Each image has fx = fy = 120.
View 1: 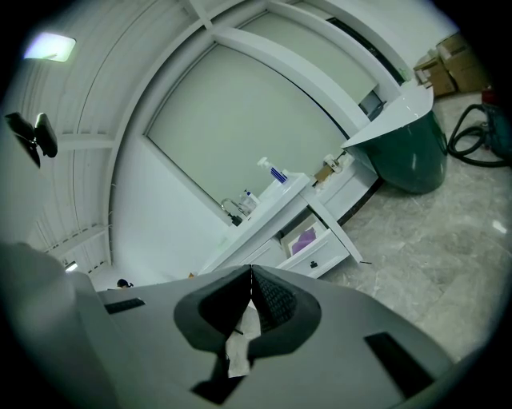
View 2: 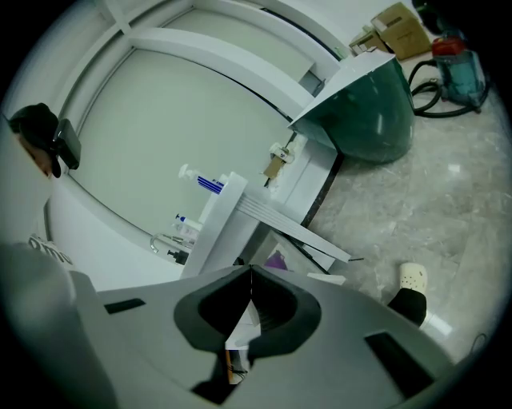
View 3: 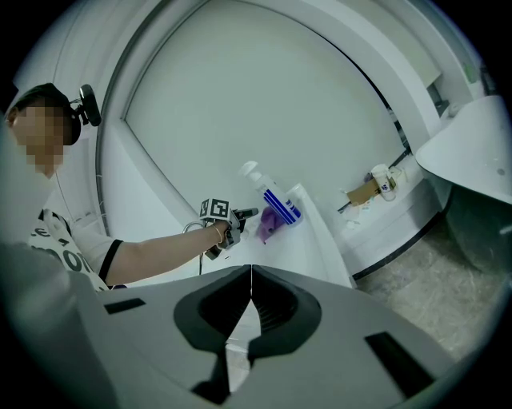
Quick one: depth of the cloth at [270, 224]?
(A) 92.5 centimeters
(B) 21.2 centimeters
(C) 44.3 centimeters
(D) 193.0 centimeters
C

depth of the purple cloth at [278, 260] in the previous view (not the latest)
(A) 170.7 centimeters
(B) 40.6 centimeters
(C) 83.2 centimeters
B

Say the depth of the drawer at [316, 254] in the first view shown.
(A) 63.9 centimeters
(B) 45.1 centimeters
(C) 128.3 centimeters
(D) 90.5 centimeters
B

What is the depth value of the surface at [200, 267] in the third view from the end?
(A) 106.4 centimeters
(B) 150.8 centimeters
B

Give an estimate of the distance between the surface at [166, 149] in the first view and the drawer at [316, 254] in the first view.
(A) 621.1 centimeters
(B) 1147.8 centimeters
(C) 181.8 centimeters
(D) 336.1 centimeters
C

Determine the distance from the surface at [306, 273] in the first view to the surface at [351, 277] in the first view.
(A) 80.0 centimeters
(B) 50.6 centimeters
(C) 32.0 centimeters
B

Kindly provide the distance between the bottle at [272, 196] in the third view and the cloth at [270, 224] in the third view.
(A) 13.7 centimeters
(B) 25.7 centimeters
A

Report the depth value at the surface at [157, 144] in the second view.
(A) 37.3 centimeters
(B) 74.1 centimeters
B

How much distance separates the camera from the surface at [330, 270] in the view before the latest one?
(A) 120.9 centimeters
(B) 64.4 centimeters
B

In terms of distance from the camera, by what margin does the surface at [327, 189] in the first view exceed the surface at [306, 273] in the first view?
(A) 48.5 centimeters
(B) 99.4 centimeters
A

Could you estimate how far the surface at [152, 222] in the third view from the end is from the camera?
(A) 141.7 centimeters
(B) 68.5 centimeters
A

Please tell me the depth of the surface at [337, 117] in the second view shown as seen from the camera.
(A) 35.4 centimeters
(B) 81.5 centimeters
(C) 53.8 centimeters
A

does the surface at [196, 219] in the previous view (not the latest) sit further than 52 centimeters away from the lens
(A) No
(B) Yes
B

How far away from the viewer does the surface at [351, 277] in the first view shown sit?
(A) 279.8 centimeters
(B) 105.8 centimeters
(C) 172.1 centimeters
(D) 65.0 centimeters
D

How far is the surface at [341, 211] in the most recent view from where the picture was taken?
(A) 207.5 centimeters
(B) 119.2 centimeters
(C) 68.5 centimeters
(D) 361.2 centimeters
C

